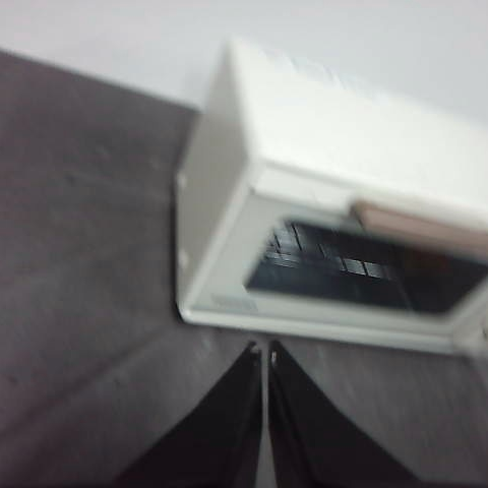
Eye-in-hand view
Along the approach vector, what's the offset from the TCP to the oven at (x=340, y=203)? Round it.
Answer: 19 centimeters.
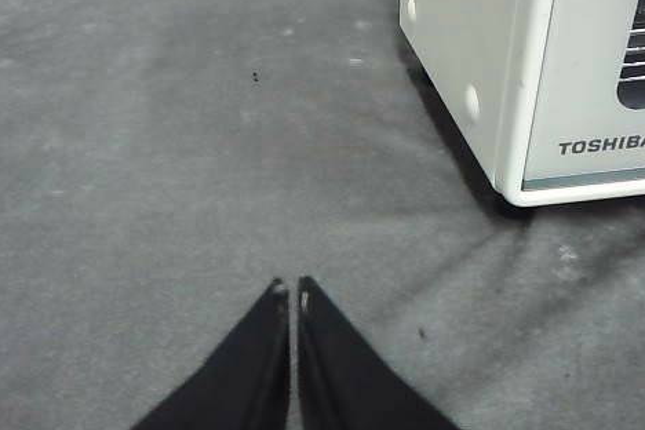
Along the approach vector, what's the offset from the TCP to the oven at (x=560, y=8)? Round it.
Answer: 12 centimeters.
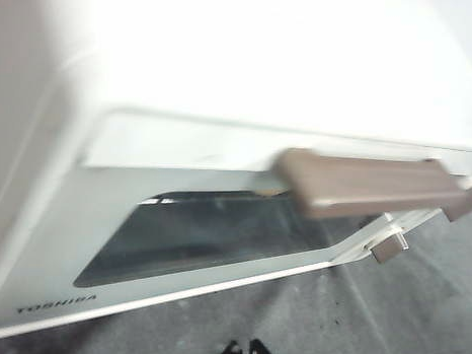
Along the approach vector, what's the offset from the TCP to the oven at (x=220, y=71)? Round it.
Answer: 4 centimeters.
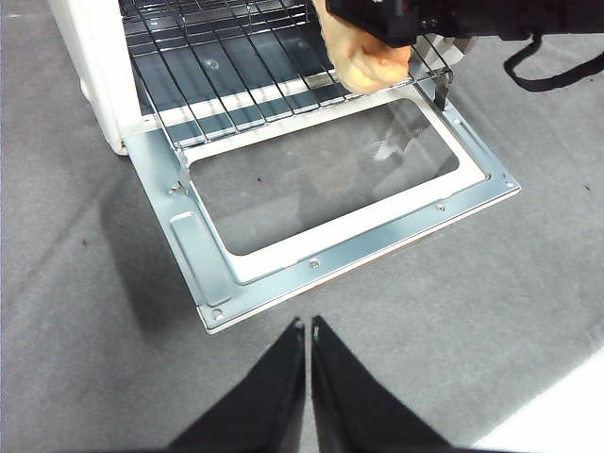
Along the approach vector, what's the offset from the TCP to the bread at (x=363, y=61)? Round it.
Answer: 18 centimeters.
